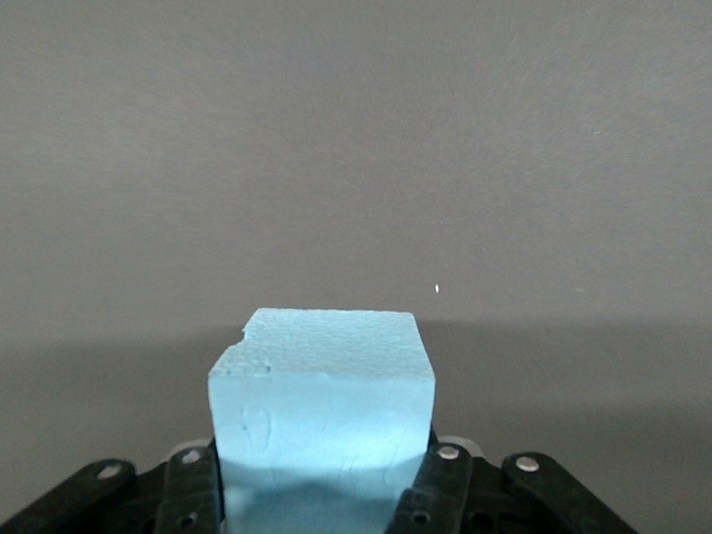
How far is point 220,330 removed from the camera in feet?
0.73

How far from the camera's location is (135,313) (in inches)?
8.88

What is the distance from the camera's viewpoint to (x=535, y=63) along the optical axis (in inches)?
8.08

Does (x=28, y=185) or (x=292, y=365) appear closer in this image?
(x=292, y=365)

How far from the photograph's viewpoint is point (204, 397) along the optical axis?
0.23 meters

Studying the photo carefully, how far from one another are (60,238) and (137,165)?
0.06 m

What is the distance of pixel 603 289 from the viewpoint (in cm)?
21.4

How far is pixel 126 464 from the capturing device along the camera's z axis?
0.362 feet

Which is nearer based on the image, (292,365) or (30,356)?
(292,365)

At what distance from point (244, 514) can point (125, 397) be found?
148 millimetres

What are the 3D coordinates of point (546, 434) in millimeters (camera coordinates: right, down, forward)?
(97, 84, 221)

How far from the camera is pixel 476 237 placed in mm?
213

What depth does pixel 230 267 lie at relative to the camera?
0.22 metres

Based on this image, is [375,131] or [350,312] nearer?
[350,312]

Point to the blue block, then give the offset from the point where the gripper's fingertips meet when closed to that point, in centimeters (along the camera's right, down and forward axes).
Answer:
(323, 406), offset (0.1, -2.8, -5.5)

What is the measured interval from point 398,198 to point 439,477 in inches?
5.52

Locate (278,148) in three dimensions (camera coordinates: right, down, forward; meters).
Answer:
(-0.041, -0.062, 0.216)

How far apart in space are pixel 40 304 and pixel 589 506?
10.18 inches
